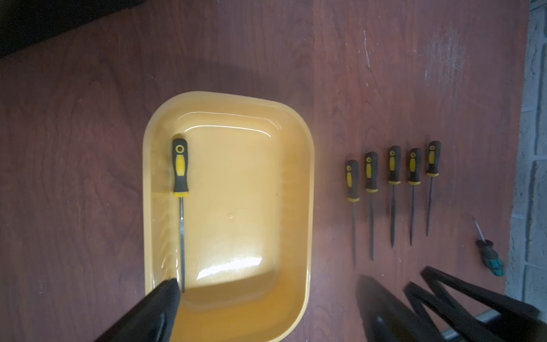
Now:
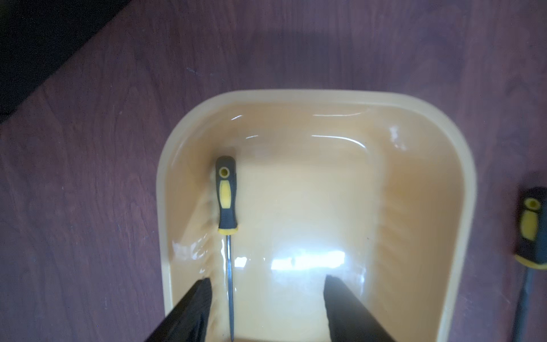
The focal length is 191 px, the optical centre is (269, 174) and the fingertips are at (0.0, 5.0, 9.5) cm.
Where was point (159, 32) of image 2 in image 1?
[124, 45]
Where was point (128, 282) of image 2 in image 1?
[74, 258]
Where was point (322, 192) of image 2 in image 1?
[247, 165]
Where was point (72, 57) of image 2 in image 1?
[28, 48]
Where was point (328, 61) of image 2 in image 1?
[246, 84]
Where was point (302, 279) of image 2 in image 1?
[237, 228]
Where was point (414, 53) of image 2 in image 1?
[291, 87]
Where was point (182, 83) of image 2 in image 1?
[142, 84]
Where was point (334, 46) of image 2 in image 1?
[249, 76]
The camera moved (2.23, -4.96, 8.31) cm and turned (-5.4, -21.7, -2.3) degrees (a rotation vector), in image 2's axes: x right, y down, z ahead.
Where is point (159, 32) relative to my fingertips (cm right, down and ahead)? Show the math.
Same point in image 1: (124, 45)
Lens distortion: small
Without the rotation = (124, 45) rotated by (5.4, 21.7, 2.3) degrees = (215, 40)
Shift in x = 215 - 159 = 56 px
Pixels from centre = 215 - 269 = -54 px
Depth = (focal length * move right - pixels from centre * move ahead) / shift = (191 * 2.23 - (-54) * 8.31) / 56 = (425.93 - (-448.74)) / 56 = 874.67 / 56 = 15.6 cm
Right of the camera ≈ -9.0 cm
Down from the camera ≈ -10.9 cm
Offset = (right, down, depth) - fingertips = (-9.0, -10.9, 15.6) - (0.0, 5.0, 9.5) = (-9.0, -15.9, 6.1) cm
Is that point where the fingertips would close? no
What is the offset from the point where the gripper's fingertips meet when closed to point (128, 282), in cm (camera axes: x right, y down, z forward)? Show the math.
Same point in image 1: (74, 258)
Lens distortion: small
Without the rotation = (74, 258) rotated by (5.4, 21.7, 2.3) degrees = (186, 216)
Shift in y = 216 - 282 = -66 px
Pixels from centre = 216 - 174 = 42 px
Depth = (focal length * move down - pixels from centre * move ahead) / shift = (191 * (-4.96) - 42 * 8.31) / (-66) = (-947.36 - 349.02) / (-66) = -1296.38 / (-66) = 19.6 cm
Right of the camera ≈ -14.5 cm
Down from the camera ≈ 10.3 cm
Offset = (right, down, depth) - fingertips = (-14.5, 10.3, 19.6) - (0.0, 5.0, 9.5) = (-14.5, 5.3, 10.1) cm
Is that point where the fingertips would close? no
